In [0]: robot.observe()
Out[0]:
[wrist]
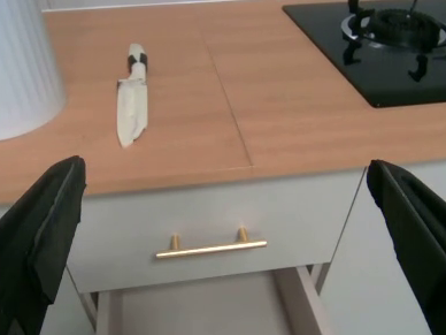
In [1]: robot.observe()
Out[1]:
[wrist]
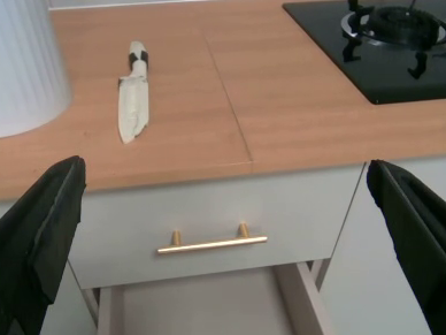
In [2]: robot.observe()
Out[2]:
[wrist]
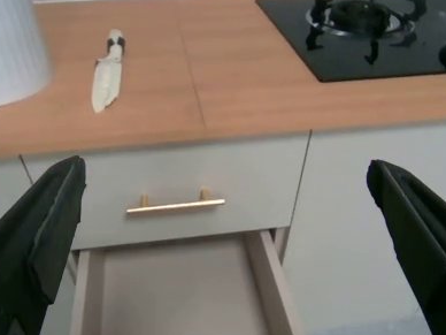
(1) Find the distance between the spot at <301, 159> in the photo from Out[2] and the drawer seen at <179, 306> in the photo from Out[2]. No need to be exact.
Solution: Around 32 cm, point to point.
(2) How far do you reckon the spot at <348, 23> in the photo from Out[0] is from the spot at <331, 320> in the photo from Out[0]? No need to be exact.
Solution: Roughly 48 cm.
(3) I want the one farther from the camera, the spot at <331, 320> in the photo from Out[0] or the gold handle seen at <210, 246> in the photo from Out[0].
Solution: the spot at <331, 320> in the photo from Out[0]
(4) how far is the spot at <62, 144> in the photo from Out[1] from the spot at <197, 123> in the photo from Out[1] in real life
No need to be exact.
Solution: I'd say 14 cm.
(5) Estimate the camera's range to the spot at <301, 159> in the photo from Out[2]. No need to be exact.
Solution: Roughly 48 cm from the viewpoint.
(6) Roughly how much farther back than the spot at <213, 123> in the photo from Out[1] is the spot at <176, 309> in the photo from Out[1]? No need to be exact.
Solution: It's 18 cm farther away.
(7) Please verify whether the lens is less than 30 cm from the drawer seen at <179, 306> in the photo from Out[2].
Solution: Nope
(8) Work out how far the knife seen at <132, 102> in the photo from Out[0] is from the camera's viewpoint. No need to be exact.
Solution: The depth is 43 cm.
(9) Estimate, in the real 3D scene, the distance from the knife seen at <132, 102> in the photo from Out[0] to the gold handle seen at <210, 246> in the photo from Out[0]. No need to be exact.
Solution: About 19 cm, straight-line.
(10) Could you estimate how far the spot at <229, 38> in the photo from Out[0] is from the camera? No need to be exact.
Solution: Roughly 60 cm from the viewpoint.
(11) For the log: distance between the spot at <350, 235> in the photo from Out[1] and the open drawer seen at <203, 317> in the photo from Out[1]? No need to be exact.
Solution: Approximately 26 cm.
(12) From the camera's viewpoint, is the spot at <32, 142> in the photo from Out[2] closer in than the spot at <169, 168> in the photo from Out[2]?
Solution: Yep
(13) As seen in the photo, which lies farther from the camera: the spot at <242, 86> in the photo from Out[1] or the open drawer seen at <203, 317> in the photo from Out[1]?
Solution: the open drawer seen at <203, 317> in the photo from Out[1]
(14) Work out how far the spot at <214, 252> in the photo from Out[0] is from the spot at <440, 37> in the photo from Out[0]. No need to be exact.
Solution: Somewhere around 46 cm.
